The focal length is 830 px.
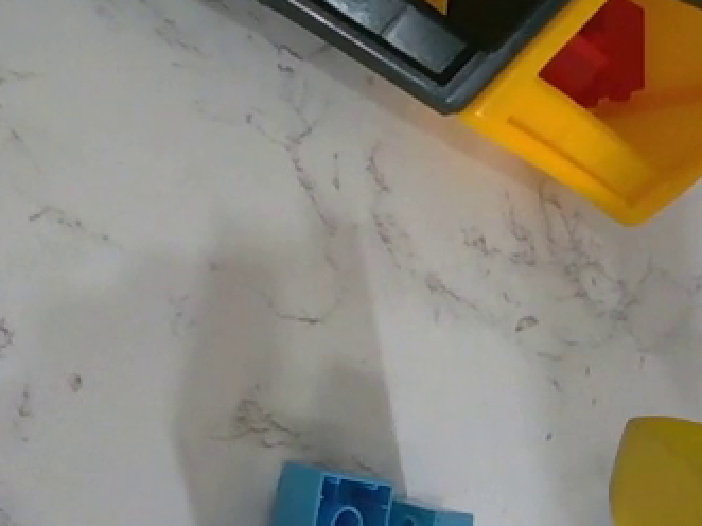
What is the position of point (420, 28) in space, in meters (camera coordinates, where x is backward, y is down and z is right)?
(-0.270, -0.077, 0.023)

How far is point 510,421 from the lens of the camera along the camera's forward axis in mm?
354

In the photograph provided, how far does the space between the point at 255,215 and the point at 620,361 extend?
0.22 m

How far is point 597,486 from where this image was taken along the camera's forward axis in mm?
392

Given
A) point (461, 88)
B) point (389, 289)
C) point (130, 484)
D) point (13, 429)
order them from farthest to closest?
point (389, 289) > point (461, 88) > point (130, 484) > point (13, 429)

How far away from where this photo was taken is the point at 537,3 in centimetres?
27.4

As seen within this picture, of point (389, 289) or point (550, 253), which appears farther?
point (550, 253)

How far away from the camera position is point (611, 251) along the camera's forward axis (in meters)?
0.41

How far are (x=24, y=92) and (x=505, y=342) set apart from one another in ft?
0.72

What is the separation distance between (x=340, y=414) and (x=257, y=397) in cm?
3.6

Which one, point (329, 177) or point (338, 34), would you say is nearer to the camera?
point (338, 34)

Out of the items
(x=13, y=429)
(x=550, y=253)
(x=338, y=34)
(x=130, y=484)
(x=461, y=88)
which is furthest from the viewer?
(x=550, y=253)

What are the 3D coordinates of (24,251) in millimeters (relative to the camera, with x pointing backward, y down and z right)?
(-222, -3, -90)

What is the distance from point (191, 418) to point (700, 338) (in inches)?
12.28

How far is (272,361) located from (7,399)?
0.09 m

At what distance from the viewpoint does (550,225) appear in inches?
14.92

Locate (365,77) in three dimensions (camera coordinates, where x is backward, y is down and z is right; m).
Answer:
(-0.309, -0.070, 0.005)

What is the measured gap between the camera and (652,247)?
43.5 centimetres

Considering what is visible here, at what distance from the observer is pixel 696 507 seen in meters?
0.08

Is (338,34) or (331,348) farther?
(331,348)

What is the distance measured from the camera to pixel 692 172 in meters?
0.35

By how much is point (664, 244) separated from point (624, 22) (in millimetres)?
131

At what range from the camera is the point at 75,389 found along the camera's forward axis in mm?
231
